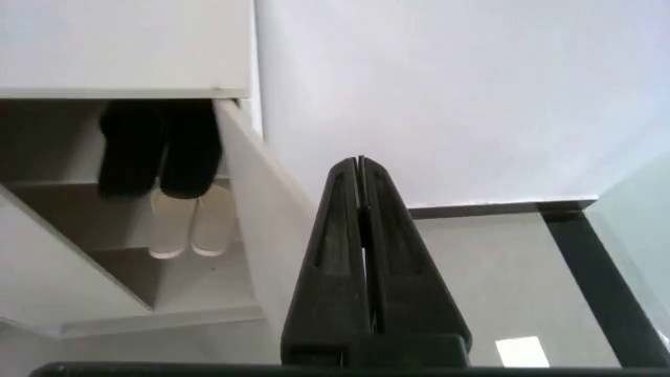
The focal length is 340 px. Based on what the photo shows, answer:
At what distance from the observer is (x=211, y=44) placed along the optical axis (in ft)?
1.159

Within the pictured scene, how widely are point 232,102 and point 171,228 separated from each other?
1.543ft

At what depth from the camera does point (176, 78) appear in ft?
1.073

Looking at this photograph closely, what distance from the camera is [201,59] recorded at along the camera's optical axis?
13.49 inches

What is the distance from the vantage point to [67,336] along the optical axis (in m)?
0.947

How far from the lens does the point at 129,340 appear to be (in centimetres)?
96.0

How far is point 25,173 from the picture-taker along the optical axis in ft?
1.660

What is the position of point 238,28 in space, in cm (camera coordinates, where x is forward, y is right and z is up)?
(36.7, -10.3, 17.2)

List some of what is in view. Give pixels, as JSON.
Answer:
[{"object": "open door", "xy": [258, 199]}]

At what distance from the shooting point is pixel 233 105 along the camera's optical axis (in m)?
0.332

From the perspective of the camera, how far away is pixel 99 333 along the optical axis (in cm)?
95.3

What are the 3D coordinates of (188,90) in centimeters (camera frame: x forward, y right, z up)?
(32.5, -13.8, 9.3)
